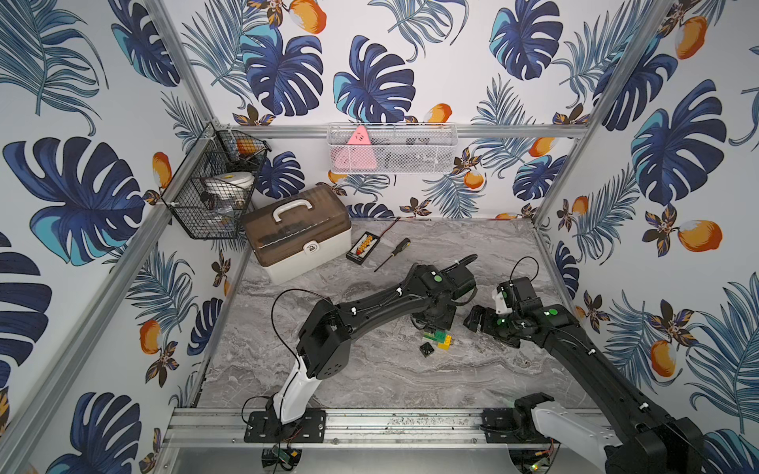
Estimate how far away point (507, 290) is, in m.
0.66
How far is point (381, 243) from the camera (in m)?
1.16
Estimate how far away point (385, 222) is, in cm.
123.1
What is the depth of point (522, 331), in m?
0.59
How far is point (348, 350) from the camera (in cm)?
49.2
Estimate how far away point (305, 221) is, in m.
0.95
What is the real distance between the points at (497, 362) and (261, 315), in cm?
74.9
